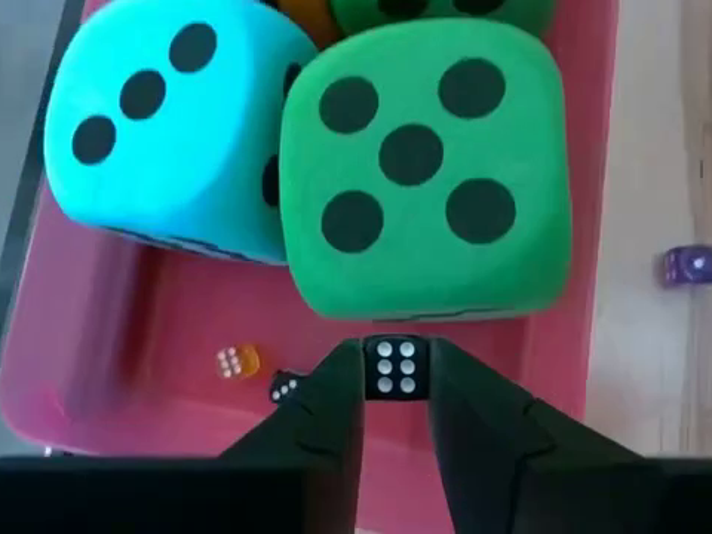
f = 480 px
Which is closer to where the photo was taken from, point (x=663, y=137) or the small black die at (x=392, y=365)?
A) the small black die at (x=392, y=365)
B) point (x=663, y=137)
A
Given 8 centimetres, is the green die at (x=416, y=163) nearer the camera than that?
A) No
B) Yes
A
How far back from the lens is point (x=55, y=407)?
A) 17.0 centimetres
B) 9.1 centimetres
A
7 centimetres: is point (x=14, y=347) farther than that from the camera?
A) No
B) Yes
B
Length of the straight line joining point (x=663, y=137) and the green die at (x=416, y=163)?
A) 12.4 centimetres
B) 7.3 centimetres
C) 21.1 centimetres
A
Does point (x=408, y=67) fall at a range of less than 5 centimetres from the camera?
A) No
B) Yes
A
